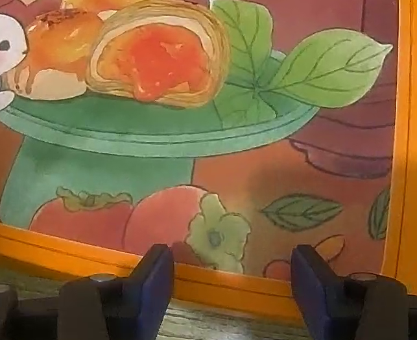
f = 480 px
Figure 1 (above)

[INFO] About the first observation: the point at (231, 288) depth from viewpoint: 172 millimeters.
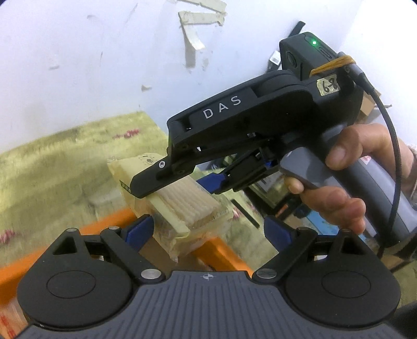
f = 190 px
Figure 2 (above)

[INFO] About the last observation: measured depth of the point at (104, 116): 398 millimeters.
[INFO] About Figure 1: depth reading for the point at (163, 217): 186 millimeters.
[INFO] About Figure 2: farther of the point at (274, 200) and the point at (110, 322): The point at (274, 200).
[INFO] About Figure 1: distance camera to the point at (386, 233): 165 millimeters.
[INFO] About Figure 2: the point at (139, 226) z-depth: 118 millimeters.
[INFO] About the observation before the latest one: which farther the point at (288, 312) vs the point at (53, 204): The point at (53, 204).
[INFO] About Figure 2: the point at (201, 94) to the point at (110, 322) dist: 607 millimeters.
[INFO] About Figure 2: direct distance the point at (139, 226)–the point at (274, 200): 887 millimeters.
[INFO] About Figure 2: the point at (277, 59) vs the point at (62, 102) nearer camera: The point at (62, 102).
